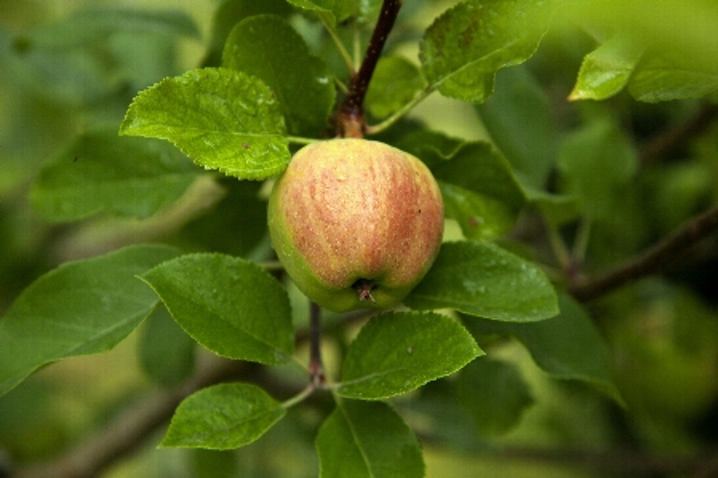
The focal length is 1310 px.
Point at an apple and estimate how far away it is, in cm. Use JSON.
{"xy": [355, 223], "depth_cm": 48.6}
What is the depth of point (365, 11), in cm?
55.3
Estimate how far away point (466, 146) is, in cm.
55.8
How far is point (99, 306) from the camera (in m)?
0.560
